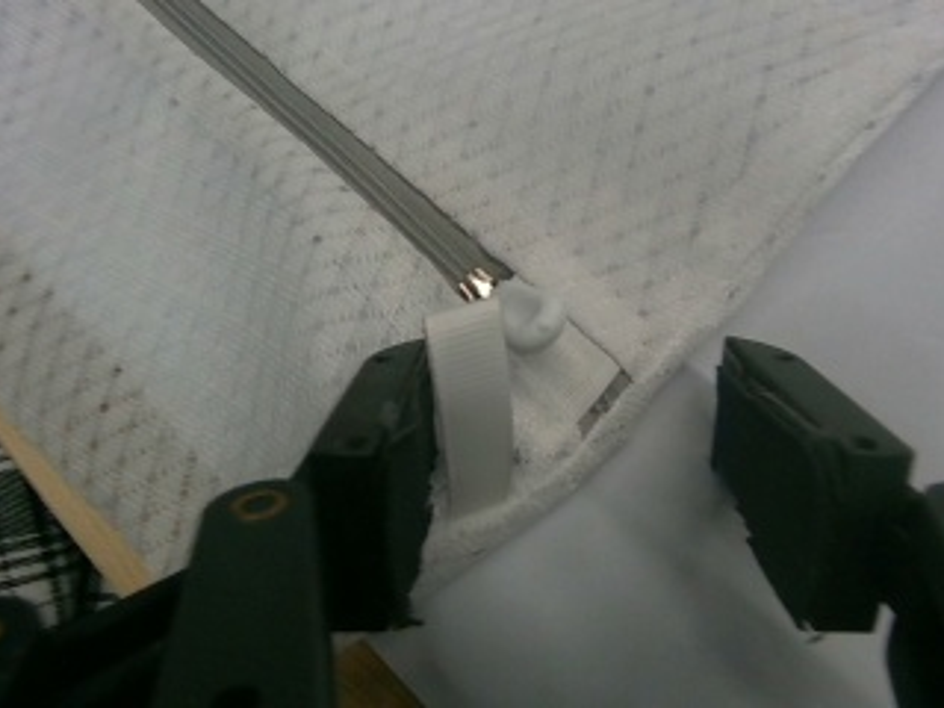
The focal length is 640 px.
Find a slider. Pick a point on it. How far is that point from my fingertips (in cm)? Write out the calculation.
Where the fingertips would meet: pixel (571, 390), depth ≈ 11.2 cm
Slider: pixel (532, 317), depth ≈ 10.8 cm
Forward = object depth - fingertip depth = 10.8 - 11.2 = -0.4 cm
Right of the fingertips ≈ -0.7 cm
Down from the fingertips ≈ -1.3 cm
Total distance = √(forward² + right² + down²) = √((-0.4)² + (-0.7)² + (-1.3)²) = 1.5 cm
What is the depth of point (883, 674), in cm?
10.6
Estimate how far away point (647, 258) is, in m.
0.129
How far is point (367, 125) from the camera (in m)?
0.134
